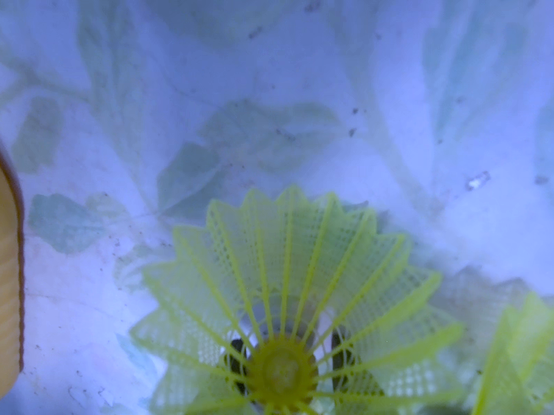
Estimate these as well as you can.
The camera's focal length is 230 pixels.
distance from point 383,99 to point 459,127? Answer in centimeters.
2.1 centimetres
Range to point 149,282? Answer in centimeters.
10.8 centimetres
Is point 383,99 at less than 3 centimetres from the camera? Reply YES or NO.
NO
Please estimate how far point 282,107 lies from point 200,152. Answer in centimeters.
3.3 centimetres
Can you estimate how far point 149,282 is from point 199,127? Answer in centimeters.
7.2 centimetres
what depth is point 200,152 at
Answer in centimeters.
8.5 centimetres
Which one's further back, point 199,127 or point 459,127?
point 199,127
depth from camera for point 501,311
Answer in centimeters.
7.2 centimetres
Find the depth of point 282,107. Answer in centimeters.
7.3 centimetres
